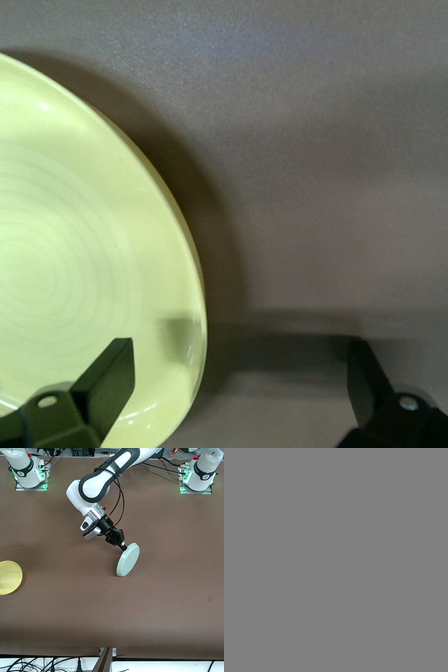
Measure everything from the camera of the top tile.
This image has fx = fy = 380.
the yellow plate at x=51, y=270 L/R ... Left
